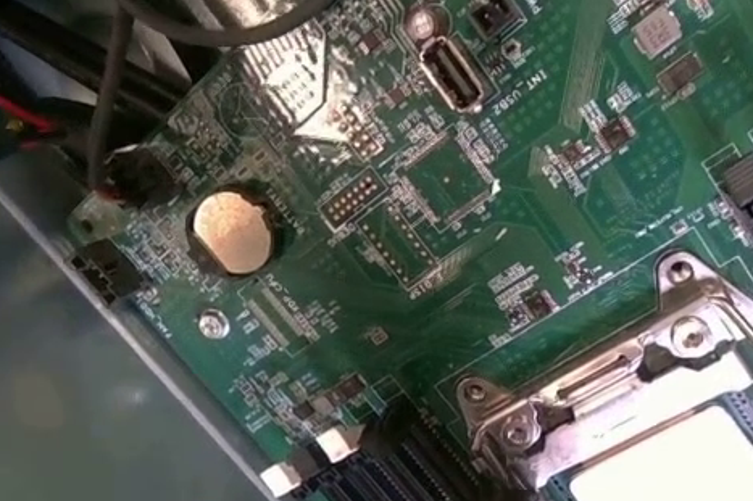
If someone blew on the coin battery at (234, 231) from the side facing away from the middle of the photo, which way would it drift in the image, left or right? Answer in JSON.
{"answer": "right"}
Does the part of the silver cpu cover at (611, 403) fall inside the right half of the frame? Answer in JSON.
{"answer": "yes"}
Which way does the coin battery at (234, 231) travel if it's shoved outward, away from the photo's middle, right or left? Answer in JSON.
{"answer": "left"}
